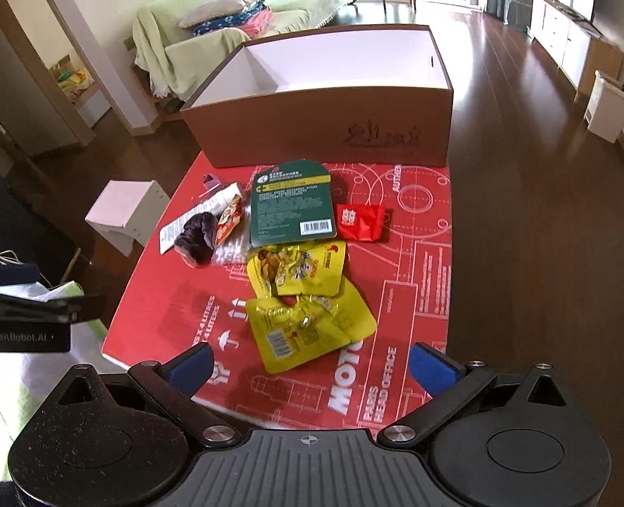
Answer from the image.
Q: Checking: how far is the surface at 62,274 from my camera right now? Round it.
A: Depth: 116 cm.
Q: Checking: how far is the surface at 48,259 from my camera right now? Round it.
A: Depth: 105 cm.
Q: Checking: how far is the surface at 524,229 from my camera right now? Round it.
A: Depth: 102 cm.
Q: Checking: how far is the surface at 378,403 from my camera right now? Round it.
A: Depth: 24 cm.
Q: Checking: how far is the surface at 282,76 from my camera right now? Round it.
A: Depth: 53 cm.
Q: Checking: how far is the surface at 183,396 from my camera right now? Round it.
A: Depth: 7 cm.
